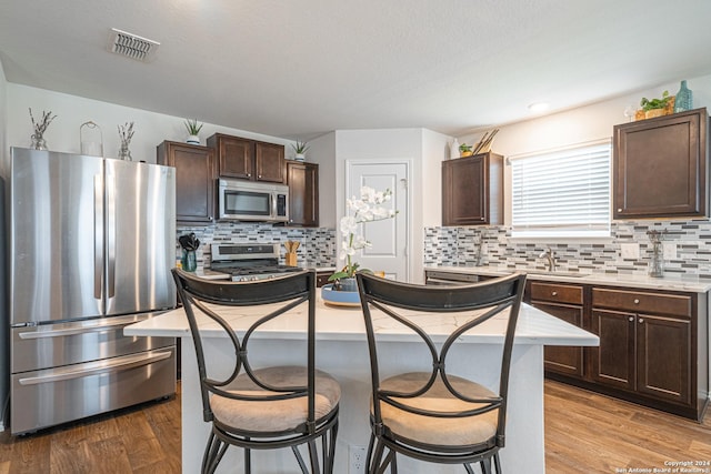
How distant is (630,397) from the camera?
2607 mm

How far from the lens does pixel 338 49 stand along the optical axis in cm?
234

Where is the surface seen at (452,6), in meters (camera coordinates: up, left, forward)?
(1.25, -0.53, 1.90)

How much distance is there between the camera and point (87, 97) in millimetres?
3113

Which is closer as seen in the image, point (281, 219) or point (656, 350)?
point (656, 350)

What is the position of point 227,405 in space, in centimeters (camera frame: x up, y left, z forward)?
(-56, 43, 116)

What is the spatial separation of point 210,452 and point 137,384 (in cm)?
163

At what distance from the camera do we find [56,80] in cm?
278

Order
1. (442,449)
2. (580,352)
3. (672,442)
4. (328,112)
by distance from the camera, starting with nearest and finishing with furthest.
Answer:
(442,449) < (672,442) < (580,352) < (328,112)

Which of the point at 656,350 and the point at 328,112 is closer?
the point at 656,350

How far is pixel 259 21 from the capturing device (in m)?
2.03

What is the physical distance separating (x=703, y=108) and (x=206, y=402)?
140 inches

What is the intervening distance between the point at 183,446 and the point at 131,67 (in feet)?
8.34

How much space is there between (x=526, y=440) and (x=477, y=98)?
2.77 metres

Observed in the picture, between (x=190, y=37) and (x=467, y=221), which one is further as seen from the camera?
(x=467, y=221)

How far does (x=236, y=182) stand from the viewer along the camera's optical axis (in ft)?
12.2

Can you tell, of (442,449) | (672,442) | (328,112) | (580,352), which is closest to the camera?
(442,449)

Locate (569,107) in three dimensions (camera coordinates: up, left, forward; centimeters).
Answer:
(124, -204, 335)

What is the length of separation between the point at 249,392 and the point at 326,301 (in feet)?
1.97

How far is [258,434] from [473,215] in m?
3.33

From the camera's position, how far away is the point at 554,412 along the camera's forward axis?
2.47m

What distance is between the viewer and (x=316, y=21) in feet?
6.68

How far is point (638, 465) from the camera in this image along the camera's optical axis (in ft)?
6.19
